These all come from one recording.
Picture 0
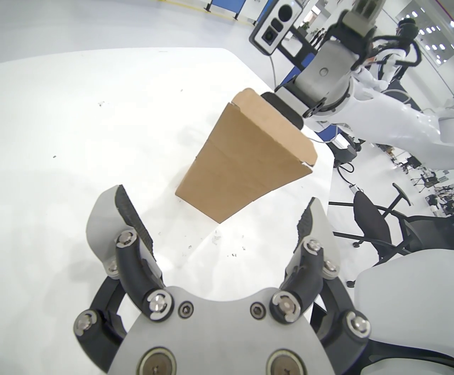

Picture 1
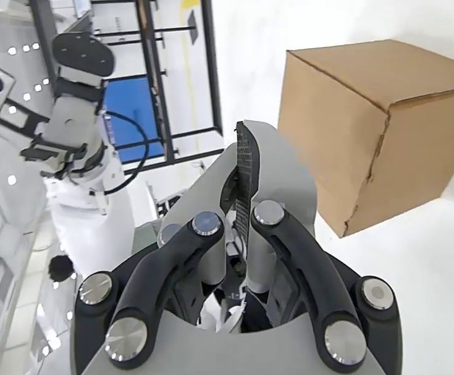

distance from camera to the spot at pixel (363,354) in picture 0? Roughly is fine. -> 287 mm
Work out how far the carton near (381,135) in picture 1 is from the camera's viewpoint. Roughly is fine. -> 122 mm
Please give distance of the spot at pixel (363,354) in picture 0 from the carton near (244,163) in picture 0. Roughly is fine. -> 446 mm
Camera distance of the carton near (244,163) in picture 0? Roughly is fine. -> 149 mm
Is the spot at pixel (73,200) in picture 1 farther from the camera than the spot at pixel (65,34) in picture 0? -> no
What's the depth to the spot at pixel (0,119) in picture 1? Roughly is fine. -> 331 mm
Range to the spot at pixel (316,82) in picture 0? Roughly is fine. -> 179 mm
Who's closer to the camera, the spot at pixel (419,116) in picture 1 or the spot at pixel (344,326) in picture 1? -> the spot at pixel (344,326) in picture 1
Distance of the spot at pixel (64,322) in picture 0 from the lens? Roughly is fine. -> 128 mm
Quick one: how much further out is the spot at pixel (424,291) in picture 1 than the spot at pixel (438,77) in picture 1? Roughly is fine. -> 94 mm
